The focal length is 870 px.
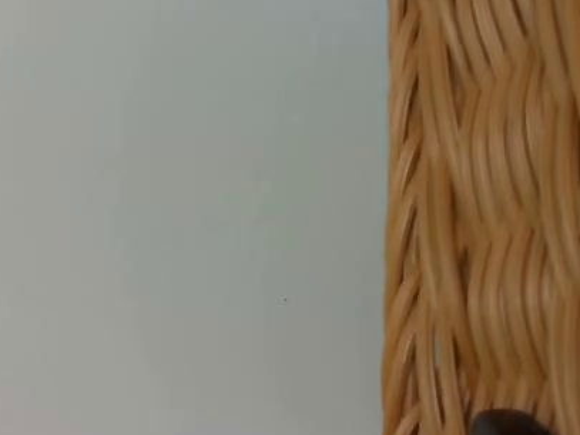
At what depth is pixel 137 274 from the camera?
237mm

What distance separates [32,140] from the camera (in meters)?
0.228

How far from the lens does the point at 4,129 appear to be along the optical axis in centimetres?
22.5

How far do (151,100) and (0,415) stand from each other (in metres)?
0.094

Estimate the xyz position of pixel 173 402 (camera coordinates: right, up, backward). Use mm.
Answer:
(-32, -51, -238)

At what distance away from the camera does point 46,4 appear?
0.235 meters

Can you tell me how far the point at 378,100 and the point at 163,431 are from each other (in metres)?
0.126

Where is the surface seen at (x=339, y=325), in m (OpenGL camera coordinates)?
(0.015, -0.033, -0.268)

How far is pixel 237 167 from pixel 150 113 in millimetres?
30

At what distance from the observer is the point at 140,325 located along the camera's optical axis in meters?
0.236

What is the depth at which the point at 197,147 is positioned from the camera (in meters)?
0.252

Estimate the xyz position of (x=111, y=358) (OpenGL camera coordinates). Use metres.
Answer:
(-0.047, -0.038, -0.231)

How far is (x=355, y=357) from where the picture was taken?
269mm

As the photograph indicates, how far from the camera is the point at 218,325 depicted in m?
0.247

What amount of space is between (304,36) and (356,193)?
0.052 meters

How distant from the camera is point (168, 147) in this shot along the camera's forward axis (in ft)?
0.810

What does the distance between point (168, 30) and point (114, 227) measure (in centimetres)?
6.0

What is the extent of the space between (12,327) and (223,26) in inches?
4.22
